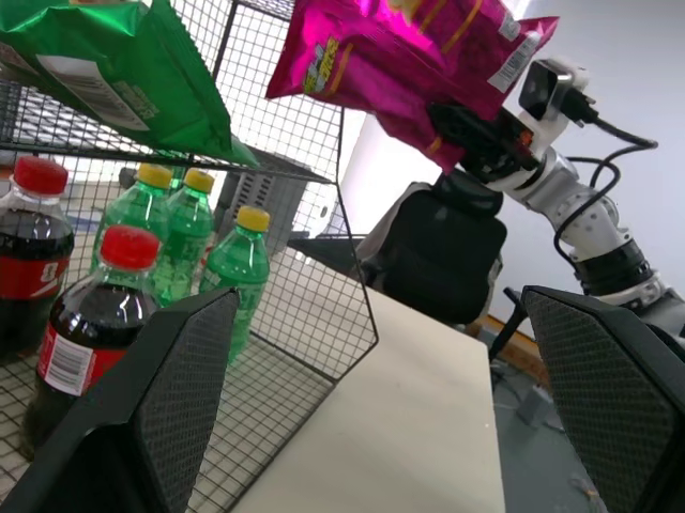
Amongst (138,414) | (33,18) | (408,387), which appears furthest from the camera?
(408,387)

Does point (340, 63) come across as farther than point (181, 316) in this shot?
Yes

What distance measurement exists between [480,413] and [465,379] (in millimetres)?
78

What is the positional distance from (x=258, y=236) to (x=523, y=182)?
0.246 meters

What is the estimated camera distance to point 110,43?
0.133m

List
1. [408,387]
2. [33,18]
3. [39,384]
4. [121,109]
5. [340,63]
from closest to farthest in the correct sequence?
[33,18], [121,109], [39,384], [340,63], [408,387]

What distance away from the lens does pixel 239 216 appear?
36.9 centimetres

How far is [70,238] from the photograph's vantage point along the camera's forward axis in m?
0.299

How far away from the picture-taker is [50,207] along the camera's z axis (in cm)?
28.4

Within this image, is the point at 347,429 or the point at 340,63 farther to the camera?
the point at 347,429

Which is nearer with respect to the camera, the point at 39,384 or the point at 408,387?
the point at 39,384

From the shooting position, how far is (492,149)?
0.343 metres

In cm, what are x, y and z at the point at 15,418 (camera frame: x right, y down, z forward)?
(-21.7, 10.4, 27.5)

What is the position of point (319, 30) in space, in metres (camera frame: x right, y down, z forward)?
(-0.015, -0.154, 0.277)

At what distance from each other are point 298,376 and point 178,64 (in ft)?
1.151

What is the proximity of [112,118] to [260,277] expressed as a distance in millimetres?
223

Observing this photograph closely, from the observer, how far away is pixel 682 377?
0.202 ft

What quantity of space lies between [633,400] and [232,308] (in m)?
0.080

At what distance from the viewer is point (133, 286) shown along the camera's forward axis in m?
0.242

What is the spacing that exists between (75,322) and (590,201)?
0.422 m

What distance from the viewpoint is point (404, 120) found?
1.078 feet

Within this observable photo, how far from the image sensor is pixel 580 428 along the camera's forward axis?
0.079 metres

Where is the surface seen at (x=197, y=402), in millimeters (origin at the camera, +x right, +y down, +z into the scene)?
(-27, 26, 76)
